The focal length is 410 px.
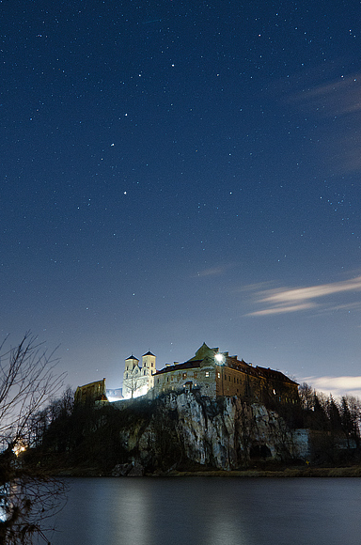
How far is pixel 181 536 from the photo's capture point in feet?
74.6

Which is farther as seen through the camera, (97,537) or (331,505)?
(331,505)

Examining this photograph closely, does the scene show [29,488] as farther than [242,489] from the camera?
No

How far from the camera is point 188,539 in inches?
854

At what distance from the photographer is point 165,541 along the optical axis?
837 inches

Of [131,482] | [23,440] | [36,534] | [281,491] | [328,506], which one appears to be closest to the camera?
[23,440]

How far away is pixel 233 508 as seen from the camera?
33.5 metres

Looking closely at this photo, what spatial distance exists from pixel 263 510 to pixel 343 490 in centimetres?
2166

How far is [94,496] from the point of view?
149 feet

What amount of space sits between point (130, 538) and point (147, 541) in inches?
51.8

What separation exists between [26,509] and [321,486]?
180 ft

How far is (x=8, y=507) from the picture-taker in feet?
31.8

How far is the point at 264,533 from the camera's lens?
23449mm

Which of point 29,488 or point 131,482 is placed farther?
point 131,482

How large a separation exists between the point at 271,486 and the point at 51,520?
3646 cm

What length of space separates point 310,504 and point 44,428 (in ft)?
116

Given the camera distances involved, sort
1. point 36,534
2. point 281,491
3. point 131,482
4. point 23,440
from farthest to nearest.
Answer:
point 131,482 > point 281,491 > point 36,534 > point 23,440

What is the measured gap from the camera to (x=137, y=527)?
25.6 meters

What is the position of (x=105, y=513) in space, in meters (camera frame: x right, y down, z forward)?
(-5.99, 19.42, 31.91)

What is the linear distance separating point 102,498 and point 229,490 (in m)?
16.5

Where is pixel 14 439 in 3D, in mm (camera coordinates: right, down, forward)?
(-3728, 3778, 9007)

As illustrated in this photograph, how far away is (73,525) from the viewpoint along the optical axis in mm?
25834

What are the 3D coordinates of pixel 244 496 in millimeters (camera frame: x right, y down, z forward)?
(6854, 24036, 42724)
